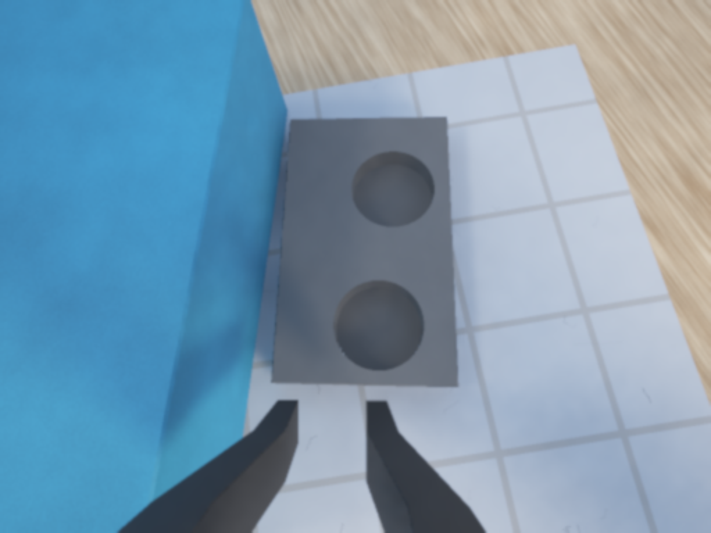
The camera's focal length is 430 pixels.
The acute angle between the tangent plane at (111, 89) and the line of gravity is 90 deg.
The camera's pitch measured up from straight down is 16 deg.
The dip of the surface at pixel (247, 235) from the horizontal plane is 90 deg.
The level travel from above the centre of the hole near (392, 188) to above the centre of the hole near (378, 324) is 0.062 m.
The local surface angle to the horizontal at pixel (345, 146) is 0 deg.
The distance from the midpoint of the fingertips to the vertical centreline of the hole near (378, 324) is 0.040 m.
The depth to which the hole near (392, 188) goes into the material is 0.012 m.
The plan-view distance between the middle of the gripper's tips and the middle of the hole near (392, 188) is 0.101 m.
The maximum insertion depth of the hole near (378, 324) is 0.013 m.
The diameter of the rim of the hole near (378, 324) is 0.038 m.
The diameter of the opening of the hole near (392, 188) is 0.038 m.
